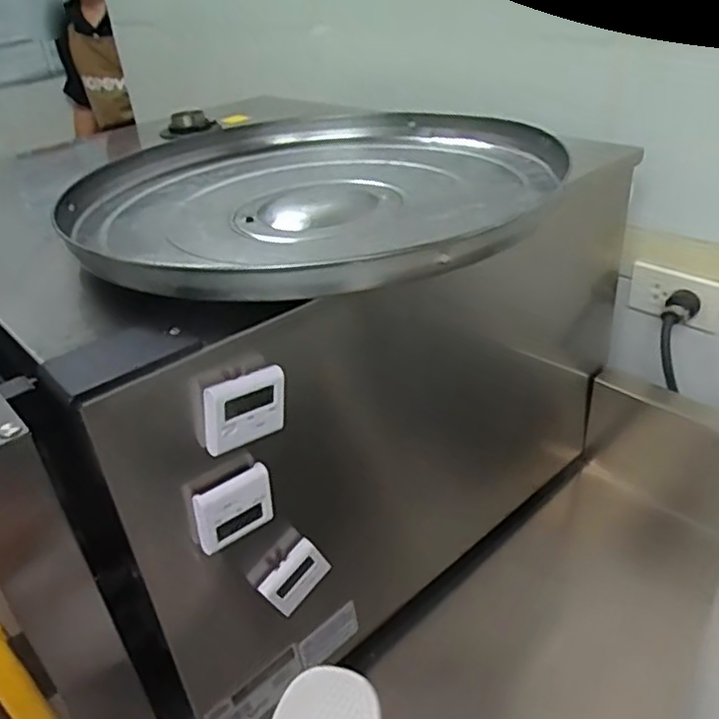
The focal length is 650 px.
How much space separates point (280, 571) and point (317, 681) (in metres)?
0.173

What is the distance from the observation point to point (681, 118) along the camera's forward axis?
911 mm

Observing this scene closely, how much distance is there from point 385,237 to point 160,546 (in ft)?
1.501

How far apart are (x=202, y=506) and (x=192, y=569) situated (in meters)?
0.407

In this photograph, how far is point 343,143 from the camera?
2.630 ft

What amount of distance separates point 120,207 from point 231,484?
1.171ft

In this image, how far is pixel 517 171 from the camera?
0.650m

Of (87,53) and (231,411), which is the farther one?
(87,53)

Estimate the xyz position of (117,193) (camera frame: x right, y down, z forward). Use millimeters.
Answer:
(-254, -174, 686)

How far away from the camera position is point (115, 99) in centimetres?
213.3

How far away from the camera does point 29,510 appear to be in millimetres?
576

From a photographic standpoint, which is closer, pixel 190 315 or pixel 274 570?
pixel 274 570

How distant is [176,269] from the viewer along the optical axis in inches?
17.31

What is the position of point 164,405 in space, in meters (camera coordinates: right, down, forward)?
(-0.184, 0.043, 0.618)

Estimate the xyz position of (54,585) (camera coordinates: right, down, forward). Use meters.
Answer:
(-0.341, 0.253, 0.731)

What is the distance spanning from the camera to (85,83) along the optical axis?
2.088m

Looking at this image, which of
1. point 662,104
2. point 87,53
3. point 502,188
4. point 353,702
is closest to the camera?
point 353,702

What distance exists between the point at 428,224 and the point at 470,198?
5.3cm

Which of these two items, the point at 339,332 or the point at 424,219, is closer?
the point at 424,219

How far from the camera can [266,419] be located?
476 millimetres

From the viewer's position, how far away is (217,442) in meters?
0.450

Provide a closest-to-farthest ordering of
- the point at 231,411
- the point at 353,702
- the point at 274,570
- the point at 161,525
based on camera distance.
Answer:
the point at 353,702 → the point at 231,411 → the point at 274,570 → the point at 161,525

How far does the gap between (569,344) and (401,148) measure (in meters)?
0.368
